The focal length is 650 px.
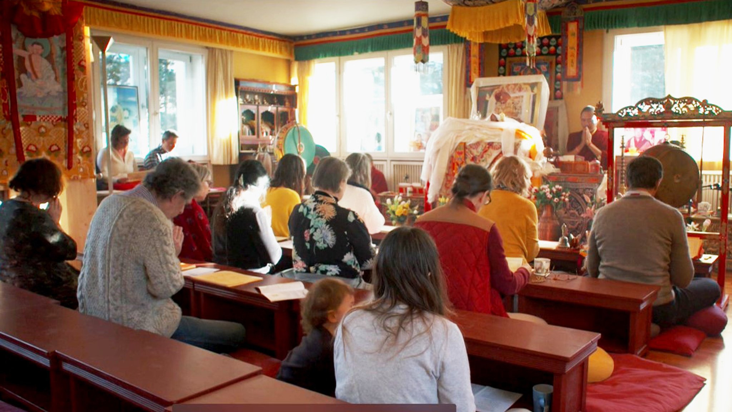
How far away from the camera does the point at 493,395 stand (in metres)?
2.70

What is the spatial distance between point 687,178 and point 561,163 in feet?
3.49

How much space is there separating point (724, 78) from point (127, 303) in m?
6.69

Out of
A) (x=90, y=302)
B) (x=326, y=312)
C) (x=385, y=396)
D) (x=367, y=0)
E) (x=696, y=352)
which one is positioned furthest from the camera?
(x=367, y=0)

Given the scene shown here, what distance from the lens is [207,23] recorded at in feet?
29.0

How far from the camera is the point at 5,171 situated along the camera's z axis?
14.8 ft

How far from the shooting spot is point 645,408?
296cm

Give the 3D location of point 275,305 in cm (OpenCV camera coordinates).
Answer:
(-43, 47, 306)

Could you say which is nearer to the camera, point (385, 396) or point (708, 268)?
point (385, 396)

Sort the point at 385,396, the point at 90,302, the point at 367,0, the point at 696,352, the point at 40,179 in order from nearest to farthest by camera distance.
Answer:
the point at 385,396 → the point at 90,302 → the point at 40,179 → the point at 696,352 → the point at 367,0

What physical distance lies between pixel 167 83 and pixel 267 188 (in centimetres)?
491

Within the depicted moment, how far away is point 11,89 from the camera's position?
4461mm

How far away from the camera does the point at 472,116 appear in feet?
21.3

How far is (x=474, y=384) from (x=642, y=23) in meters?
5.80

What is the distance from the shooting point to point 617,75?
25.3 feet

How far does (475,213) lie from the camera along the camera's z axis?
274 cm

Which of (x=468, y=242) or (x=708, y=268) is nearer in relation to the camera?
(x=468, y=242)

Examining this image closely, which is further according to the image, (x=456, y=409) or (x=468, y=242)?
(x=468, y=242)

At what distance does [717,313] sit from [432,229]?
2434 millimetres

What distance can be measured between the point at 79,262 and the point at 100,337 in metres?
2.20

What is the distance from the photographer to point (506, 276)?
2750mm

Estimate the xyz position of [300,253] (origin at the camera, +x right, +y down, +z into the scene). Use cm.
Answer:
(-34, 25, 337)

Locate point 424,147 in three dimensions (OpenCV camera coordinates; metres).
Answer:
(0.83, -0.82, 9.08)
